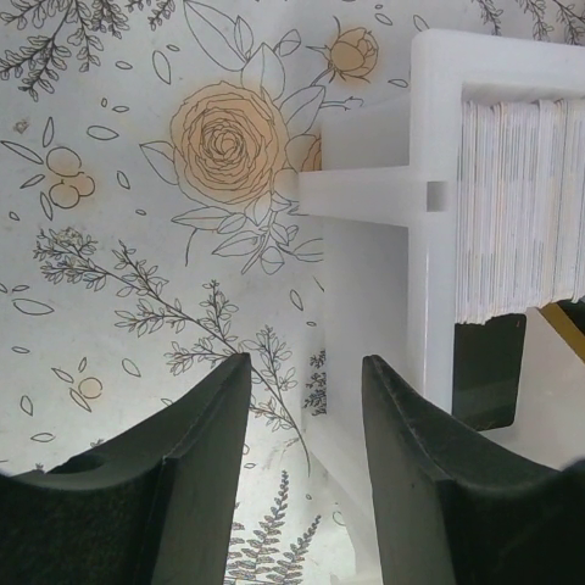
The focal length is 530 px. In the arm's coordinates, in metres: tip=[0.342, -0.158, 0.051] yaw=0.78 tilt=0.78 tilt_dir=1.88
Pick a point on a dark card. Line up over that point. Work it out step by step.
Dark card: at (489, 372)
Where the gripper would land: (257, 326)
Gap right in the picture ≈ 0.104 m
Gap up in the picture ≈ -0.030 m
Picture right, in the arm's axes = (cos(yaw), sin(yaw)) = (cos(0.78), sin(0.78)) = (0.711, 0.703)
Picture up, in the arm's axes = (-sin(yaw), cos(yaw)) = (-0.703, 0.711)
Move = gap right * picture right + gap up * picture up = 0.104 * (0.711, 0.703) + (-0.030) * (-0.703, 0.711) = (0.095, 0.052) m
New position = tip + move = (0.342, -0.158) + (0.095, 0.052) = (0.437, -0.106) m
Distance to move = sqrt(0.095^2 + 0.052^2) = 0.108 m
Already lined up (within 0.02 m)? 0.108 >= 0.02, so no
